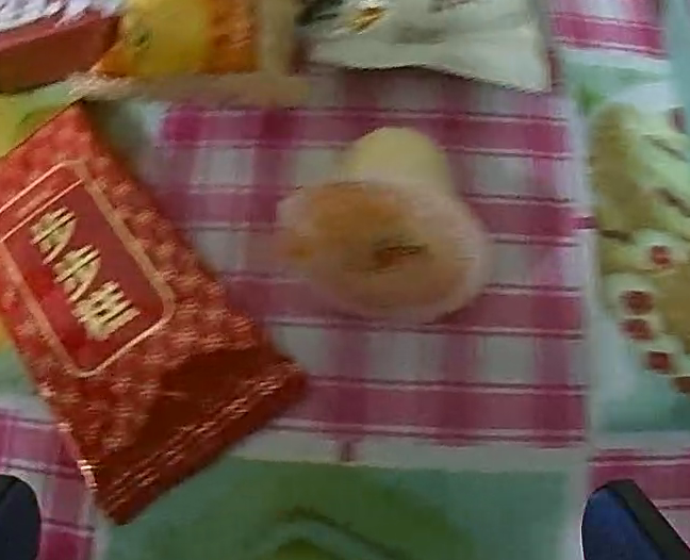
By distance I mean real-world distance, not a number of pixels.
Going straight from the spot at pixel (217, 184) to the spot at pixel (1, 194) covers 6.4 centimeters.
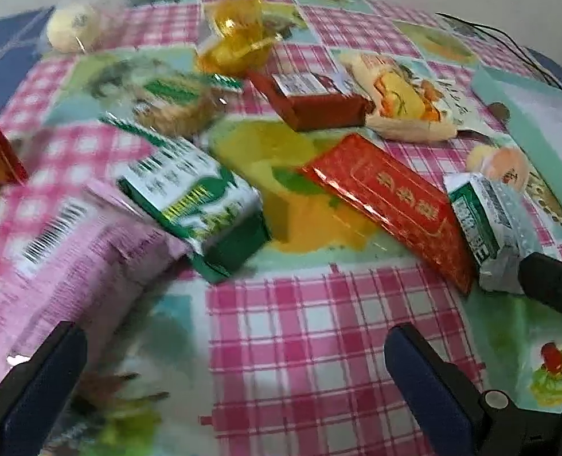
Going straight from the round pale snack located at (73, 26) to the dark red box located at (316, 100) covers 22.8 centimeters.
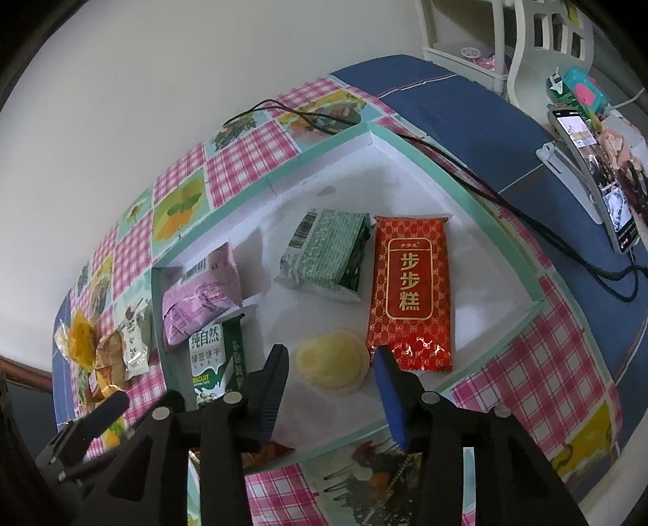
Going straight from the green pack located at (328, 254) to the green biscuit carton located at (208, 356) covers 11.9 centimeters.
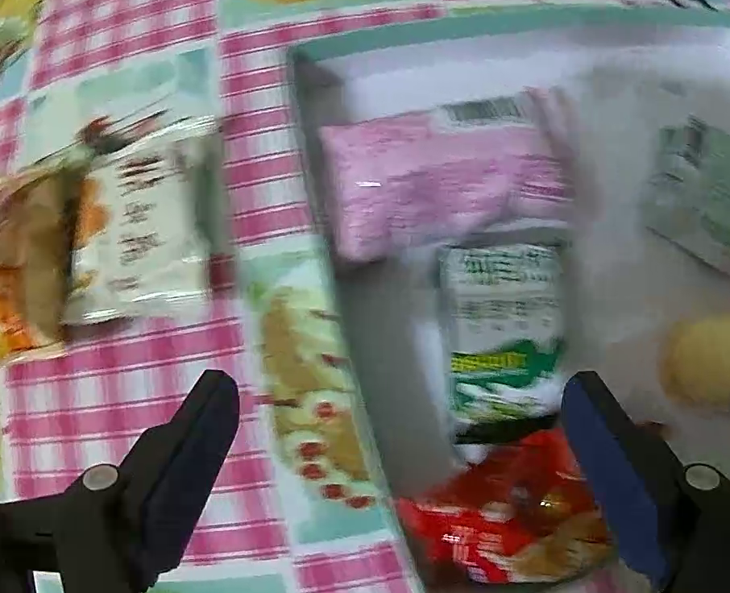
Going straight from the red snack bag located at (503, 514) to the spot at pixel (515, 163) covers 11.6 centimeters.
